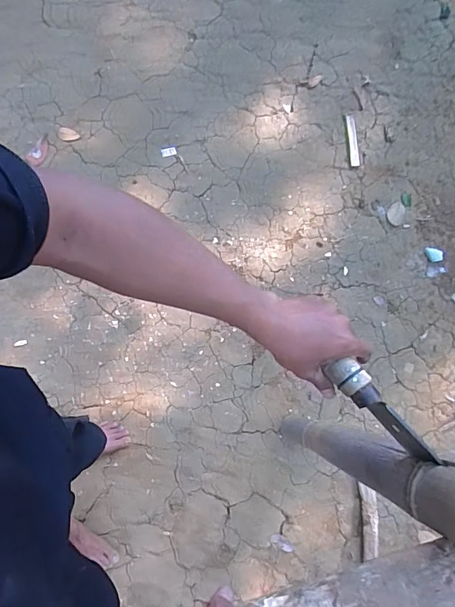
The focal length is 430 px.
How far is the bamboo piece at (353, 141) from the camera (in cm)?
156.2
